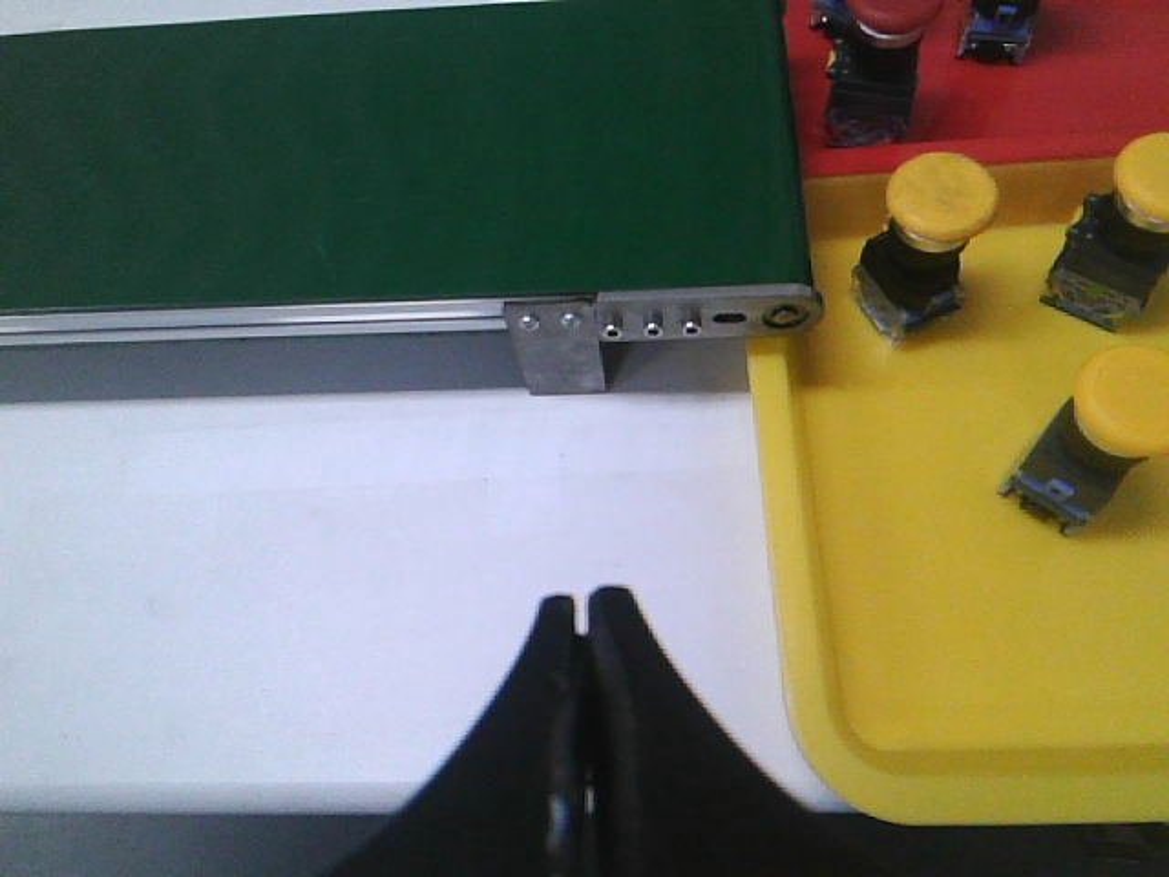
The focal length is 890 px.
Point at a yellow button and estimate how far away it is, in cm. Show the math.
Pixel: (1122, 384)
Edges: (1121, 348), (1121, 455)
Size in pixels = 455 − 348 = 107 px
Actual size ≈ 3.4 cm
Distance = focal length × actual size / size in pixels = 890 × 3.4 / 107 = 28.3 cm
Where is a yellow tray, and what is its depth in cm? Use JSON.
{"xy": [976, 653], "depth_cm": 31.7}
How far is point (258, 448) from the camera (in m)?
0.39
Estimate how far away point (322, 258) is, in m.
0.34
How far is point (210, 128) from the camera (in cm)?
37.5
